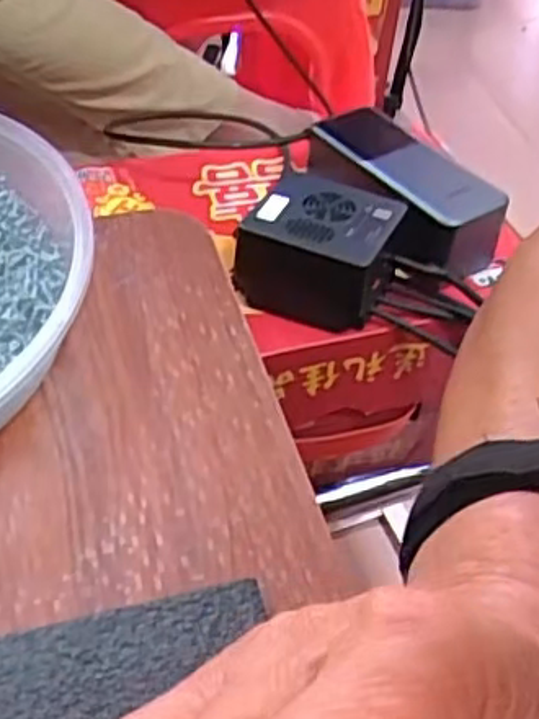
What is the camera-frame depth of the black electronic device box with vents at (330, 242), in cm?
52.1
